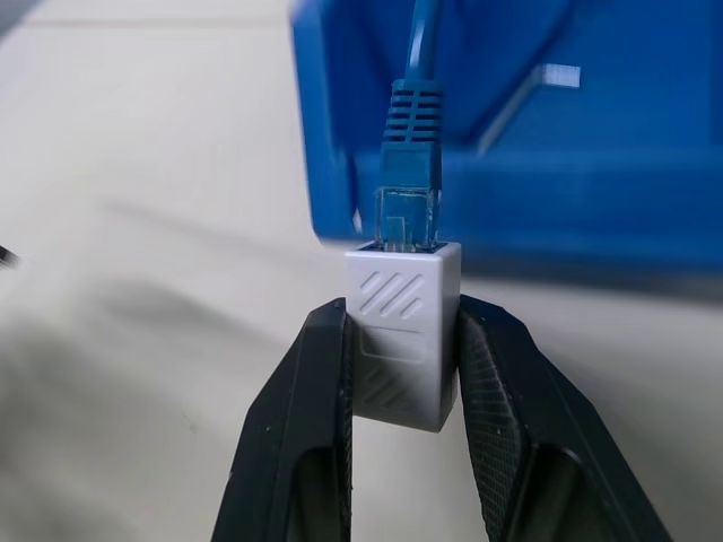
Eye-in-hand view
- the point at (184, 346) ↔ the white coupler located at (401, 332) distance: 14.2 centimeters.
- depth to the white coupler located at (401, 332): 8.1 centimeters.
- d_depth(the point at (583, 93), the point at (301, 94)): 5.3 centimeters.
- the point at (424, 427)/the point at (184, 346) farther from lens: The point at (184, 346).
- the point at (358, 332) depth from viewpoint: 8.4 centimeters.
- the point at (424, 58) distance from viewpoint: 9.1 centimeters.
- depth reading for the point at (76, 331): 22.3 centimeters.
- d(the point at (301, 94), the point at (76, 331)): 18.0 centimeters.
